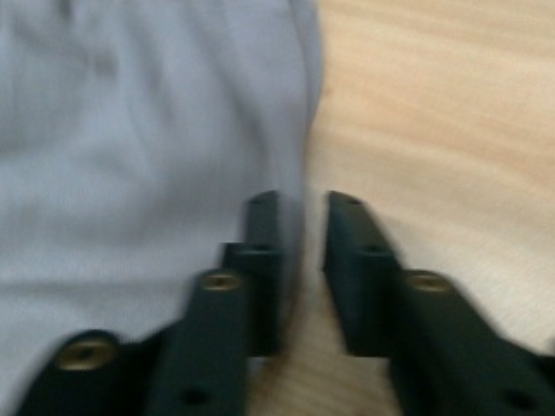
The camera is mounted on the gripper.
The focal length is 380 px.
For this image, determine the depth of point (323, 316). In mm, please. 109 millimetres
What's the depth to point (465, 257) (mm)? 125 millimetres
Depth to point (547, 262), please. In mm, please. 123 millimetres
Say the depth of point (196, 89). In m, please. 0.128 metres
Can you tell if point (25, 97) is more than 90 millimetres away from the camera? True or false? True
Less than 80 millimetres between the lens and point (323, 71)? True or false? False
